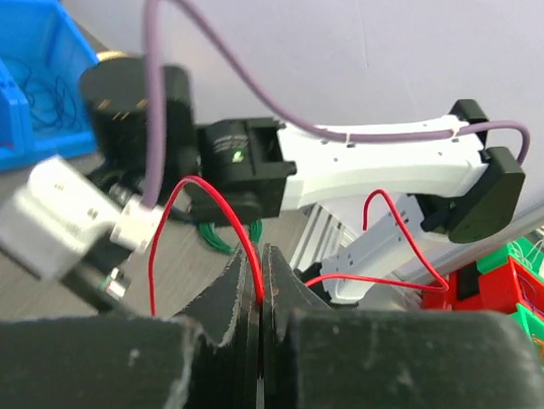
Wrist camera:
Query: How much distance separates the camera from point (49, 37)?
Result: Close to 646 mm.
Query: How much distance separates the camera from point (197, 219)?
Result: Close to 315 mm.
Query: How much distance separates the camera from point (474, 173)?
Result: Close to 344 mm.
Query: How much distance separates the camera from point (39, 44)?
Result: Close to 655 mm.
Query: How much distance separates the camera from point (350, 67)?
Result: Close to 715 mm.
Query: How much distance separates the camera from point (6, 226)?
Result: Close to 183 mm.
